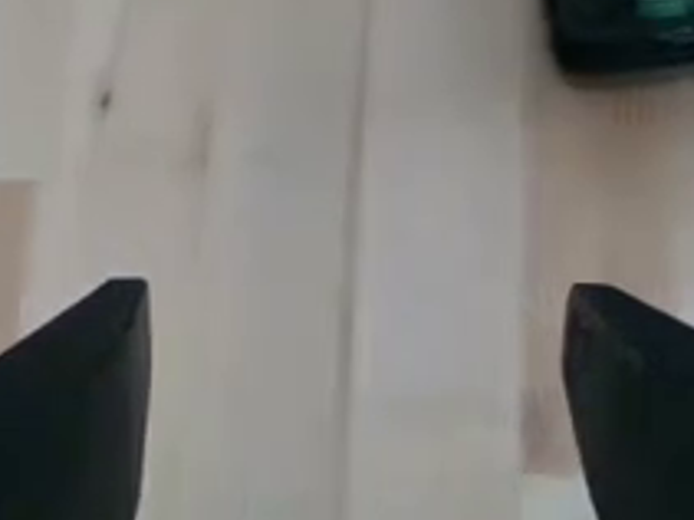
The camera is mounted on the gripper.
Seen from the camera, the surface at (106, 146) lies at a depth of 30.7 centimetres.
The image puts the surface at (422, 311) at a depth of 28.5 centimetres.
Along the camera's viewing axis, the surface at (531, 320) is 28.0 centimetres out.
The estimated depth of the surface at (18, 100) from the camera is 31.4 centimetres.
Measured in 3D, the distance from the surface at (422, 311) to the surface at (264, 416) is 5.0 centimetres.
